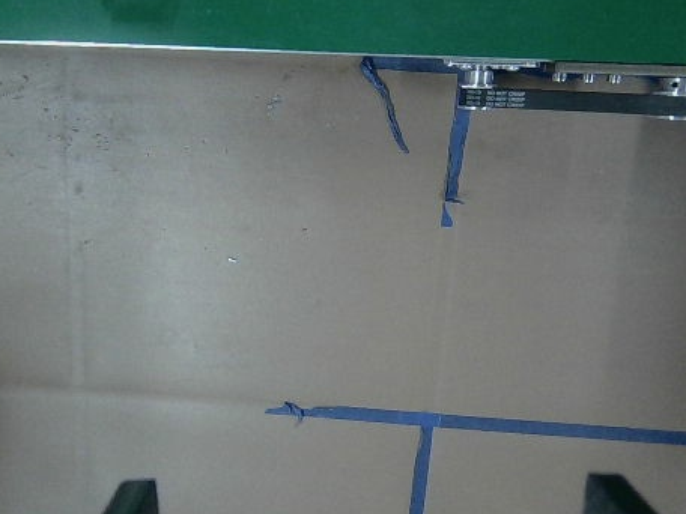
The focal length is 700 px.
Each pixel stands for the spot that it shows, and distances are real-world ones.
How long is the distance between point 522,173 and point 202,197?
0.206 m

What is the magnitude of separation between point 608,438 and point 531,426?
5.3 cm

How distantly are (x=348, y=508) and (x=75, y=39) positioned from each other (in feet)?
1.186

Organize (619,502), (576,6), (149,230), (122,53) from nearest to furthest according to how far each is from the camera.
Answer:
(619,502) < (576,6) < (122,53) < (149,230)

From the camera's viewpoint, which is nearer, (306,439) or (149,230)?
(149,230)

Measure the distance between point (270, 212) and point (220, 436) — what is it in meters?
0.167

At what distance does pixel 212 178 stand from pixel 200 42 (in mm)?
110

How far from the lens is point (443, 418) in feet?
1.608

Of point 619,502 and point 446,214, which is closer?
point 619,502

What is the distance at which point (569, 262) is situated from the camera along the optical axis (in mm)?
461

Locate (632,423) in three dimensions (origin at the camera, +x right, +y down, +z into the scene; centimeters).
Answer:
(19.7, 11.3, 48.8)

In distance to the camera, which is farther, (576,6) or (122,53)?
(122,53)

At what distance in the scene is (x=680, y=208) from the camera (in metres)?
0.450

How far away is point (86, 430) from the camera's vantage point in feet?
1.636

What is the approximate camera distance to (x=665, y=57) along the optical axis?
0.358 meters

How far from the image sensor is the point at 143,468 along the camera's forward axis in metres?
0.505

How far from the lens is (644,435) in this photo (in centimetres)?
49.0

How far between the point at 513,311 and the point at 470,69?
0.560ft

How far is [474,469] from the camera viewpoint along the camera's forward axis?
19.67 inches

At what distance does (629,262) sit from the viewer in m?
0.460

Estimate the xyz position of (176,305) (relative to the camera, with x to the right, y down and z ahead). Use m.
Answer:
(-0.113, 0.033, 0.473)

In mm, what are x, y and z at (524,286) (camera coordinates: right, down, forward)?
(119, 19, 465)

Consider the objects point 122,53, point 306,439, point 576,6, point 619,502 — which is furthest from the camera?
point 306,439
